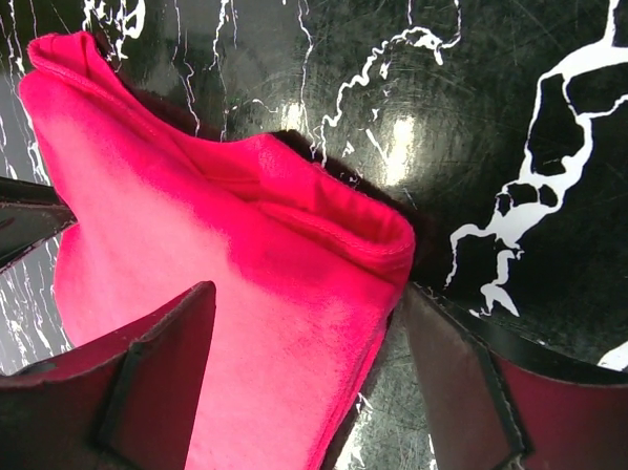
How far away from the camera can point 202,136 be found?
0.19 m

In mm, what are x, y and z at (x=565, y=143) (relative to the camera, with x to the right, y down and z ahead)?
(67, -25, 109)

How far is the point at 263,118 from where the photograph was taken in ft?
0.54

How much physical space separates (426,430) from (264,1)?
179mm

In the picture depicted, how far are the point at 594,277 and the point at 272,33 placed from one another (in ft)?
0.43

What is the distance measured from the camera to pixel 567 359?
0.264 ft

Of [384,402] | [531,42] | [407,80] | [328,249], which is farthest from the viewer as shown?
[384,402]

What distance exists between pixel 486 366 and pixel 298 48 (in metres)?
0.12

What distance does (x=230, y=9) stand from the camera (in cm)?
15.7

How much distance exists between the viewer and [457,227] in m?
0.13

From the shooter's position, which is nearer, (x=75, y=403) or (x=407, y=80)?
(x=75, y=403)

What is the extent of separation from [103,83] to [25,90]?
0.04 m

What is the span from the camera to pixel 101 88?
0.21m

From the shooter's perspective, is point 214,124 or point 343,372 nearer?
point 343,372

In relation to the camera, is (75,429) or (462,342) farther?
(462,342)

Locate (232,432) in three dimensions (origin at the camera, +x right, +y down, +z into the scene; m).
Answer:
(-0.042, 0.103, 0.212)

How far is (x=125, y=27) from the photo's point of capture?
0.644 ft

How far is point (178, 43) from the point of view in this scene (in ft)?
0.59

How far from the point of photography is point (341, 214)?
147mm

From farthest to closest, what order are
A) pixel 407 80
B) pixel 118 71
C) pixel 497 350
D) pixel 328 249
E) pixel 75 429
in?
pixel 118 71 > pixel 328 249 > pixel 407 80 > pixel 497 350 > pixel 75 429

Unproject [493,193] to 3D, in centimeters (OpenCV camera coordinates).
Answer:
(5.4, -1.2, 12.4)

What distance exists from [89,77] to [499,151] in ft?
0.68

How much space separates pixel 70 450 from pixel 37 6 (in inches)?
10.51
